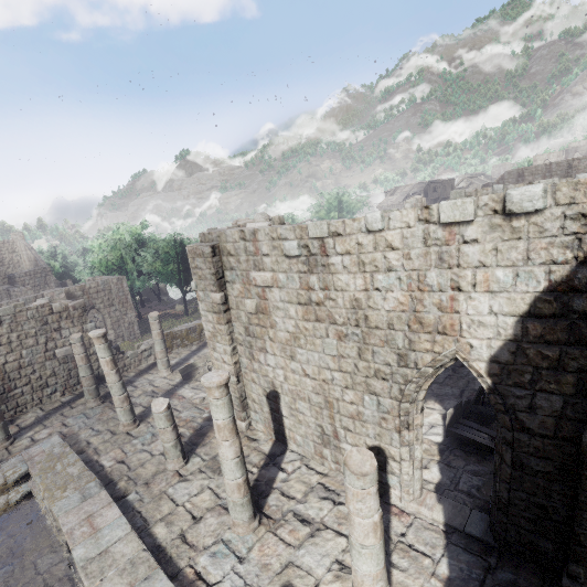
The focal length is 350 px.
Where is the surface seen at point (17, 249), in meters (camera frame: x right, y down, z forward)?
(-38.46, -5.98, 47.13)

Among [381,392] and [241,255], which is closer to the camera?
[381,392]

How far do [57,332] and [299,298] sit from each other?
13.5 m

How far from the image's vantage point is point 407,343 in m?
7.46

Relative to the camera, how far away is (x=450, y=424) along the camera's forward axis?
34.8 ft

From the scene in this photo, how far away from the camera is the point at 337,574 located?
6.83 meters

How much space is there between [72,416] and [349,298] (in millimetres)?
13363

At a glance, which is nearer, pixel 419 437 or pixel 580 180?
pixel 580 180

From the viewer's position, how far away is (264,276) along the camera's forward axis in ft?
31.6

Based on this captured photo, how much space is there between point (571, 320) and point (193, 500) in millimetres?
9304

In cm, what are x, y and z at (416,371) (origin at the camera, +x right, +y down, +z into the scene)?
(255, 165, 746)

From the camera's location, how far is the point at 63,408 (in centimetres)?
1502

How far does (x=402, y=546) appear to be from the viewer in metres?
7.32

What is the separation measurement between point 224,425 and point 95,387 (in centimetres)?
1054

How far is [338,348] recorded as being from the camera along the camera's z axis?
28.6 feet

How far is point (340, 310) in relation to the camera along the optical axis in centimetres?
841

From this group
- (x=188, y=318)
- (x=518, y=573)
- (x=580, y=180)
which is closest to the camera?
(x=580, y=180)

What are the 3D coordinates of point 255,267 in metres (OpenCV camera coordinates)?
(-1.09, -0.70, 9.93)

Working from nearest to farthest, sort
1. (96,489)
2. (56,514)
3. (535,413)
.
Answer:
1. (535,413)
2. (56,514)
3. (96,489)

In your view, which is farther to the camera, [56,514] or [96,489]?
[96,489]

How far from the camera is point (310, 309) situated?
8.99 m

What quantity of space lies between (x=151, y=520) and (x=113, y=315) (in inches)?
964

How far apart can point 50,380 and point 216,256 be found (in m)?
11.9
